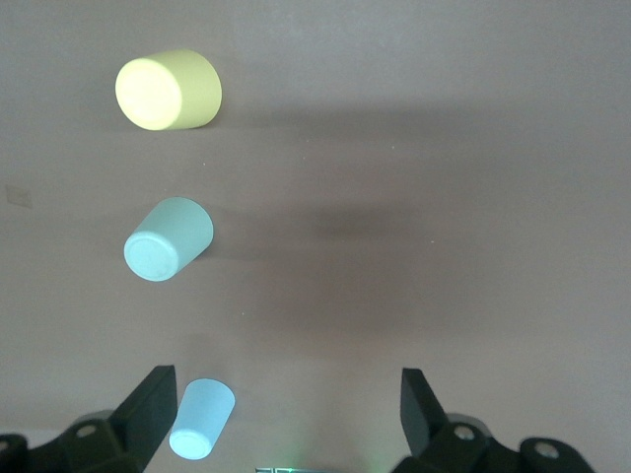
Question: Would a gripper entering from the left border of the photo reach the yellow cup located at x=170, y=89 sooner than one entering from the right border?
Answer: yes

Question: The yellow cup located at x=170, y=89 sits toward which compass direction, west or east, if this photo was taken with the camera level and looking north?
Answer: west

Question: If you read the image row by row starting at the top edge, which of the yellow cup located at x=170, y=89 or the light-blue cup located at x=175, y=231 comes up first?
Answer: the yellow cup

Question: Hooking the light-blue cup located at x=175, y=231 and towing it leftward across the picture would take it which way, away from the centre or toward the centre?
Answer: away from the centre

